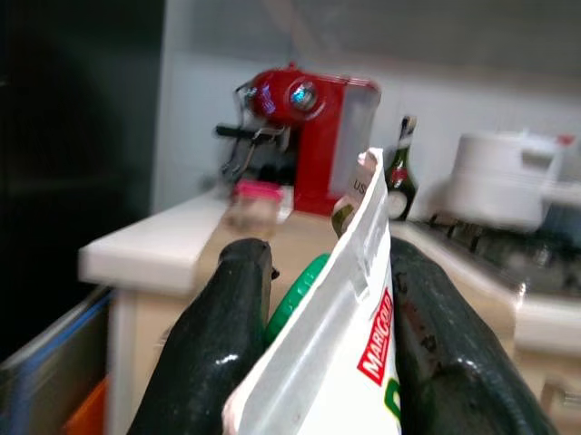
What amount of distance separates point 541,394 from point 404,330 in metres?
0.48

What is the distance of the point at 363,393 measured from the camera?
62 millimetres

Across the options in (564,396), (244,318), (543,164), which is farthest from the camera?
(543,164)

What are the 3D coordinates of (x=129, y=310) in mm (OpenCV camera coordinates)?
(-180, 109, 411)

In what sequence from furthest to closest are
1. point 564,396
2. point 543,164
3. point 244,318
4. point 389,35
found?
point 389,35 > point 543,164 > point 564,396 > point 244,318

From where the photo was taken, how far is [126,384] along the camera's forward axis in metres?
0.43

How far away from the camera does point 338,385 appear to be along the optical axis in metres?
0.06

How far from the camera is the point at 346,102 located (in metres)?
0.69

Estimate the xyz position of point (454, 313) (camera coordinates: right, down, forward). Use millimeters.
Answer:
(29, 18, 65)

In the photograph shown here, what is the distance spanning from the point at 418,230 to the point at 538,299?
0.35 m

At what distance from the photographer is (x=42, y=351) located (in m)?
0.34

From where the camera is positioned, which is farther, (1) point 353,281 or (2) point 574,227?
(2) point 574,227

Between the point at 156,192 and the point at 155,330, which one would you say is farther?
the point at 156,192

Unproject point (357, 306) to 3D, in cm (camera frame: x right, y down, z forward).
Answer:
(1.3, 1.8, 6.9)

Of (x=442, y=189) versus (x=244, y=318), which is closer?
(x=244, y=318)

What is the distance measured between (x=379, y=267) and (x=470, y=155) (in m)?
0.75

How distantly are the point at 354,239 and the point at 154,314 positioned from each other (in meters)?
0.39

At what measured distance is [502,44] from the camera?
2.852 ft

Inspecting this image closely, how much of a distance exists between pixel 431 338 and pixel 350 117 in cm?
67.7

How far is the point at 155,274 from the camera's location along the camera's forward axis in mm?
390

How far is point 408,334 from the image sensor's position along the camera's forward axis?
0.07 metres

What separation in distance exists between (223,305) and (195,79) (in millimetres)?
930

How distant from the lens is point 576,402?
0.41 meters
